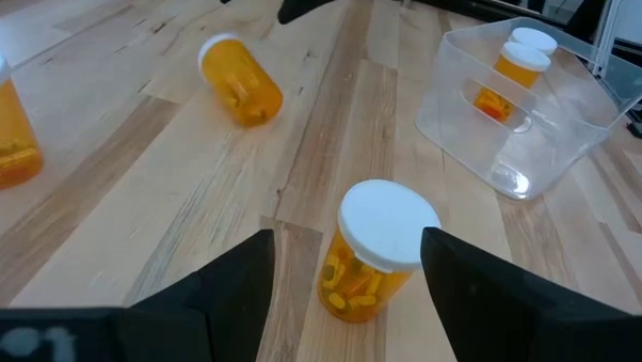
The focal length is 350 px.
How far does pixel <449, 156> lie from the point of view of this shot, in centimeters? around 31.2 centimeters
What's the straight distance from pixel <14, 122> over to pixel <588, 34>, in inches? around 31.3 inches
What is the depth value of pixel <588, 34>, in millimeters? around 603 millimeters
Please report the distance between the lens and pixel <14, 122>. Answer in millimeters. around 190 millimeters
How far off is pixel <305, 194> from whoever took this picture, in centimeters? around 24.4 centimeters
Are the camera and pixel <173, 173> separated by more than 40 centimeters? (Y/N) N
